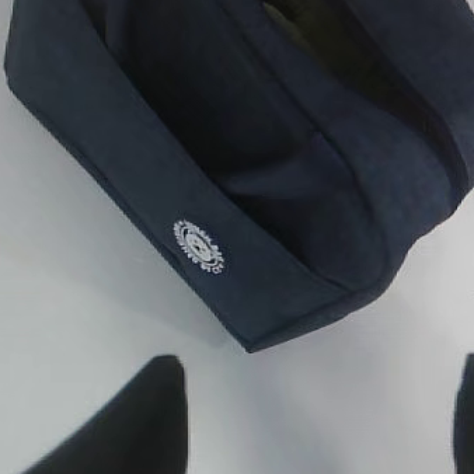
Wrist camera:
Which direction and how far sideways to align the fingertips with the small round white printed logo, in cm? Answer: 6.1cm left
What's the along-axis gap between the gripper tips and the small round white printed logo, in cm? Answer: 22.2cm
